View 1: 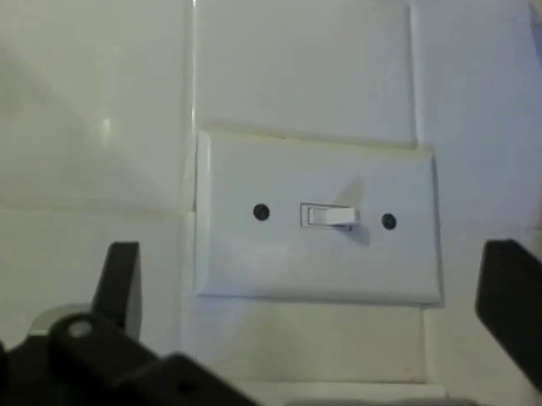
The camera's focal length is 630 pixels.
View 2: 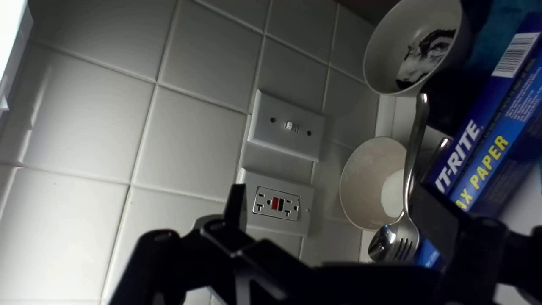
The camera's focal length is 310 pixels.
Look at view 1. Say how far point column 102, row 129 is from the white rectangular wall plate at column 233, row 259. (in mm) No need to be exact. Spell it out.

seventy-seven millimetres

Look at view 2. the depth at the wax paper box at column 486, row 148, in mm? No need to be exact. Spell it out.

two hundred ninety-nine millimetres

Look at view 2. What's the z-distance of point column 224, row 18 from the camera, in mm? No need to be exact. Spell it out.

three hundred eighty-four millimetres

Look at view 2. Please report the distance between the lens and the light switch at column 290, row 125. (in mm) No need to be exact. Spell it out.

four hundred four millimetres

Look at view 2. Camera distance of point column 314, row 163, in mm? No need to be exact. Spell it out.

four hundred thirty-seven millimetres

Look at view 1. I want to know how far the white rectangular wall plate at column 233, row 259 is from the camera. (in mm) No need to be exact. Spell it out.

two hundred sixty-one millimetres

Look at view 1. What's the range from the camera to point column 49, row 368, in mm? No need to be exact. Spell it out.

one hundred nine millimetres

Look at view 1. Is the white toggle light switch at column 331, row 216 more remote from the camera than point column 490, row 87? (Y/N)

N

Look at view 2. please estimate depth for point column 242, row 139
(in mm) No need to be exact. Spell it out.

three hundred eighty-four millimetres

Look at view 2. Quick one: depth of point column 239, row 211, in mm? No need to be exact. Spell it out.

one hundred twenty-seven millimetres

